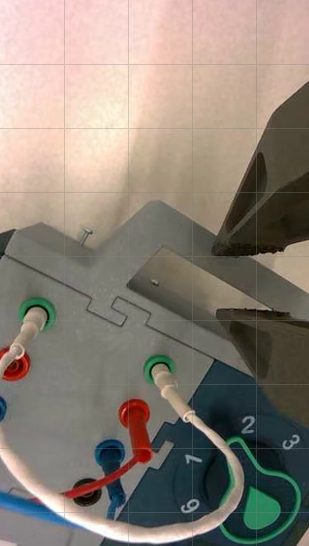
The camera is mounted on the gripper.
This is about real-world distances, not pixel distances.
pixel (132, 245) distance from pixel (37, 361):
2.3 inches
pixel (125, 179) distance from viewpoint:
8.4 inches
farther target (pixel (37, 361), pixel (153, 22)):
pixel (153, 22)
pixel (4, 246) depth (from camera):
5.3 inches
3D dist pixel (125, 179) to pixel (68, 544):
7.6 inches
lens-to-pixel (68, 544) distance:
6.3 inches
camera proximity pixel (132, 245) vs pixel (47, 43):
pixel (132, 245)
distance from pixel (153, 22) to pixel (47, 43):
2.3 inches
